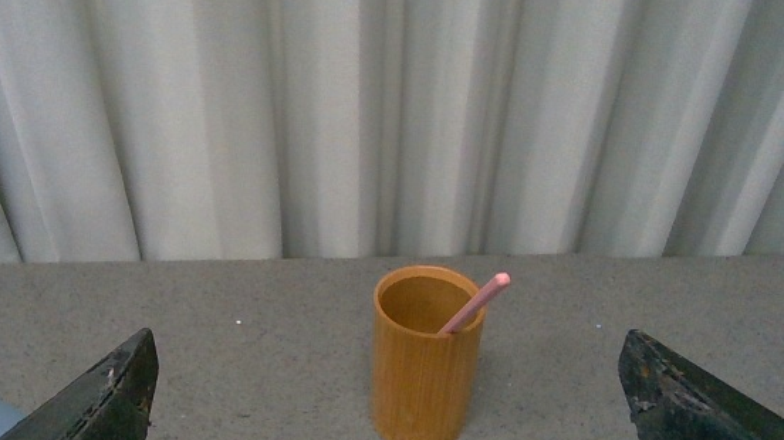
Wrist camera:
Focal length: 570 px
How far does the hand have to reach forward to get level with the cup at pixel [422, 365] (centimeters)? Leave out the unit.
21.5
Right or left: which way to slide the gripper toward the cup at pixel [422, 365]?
right
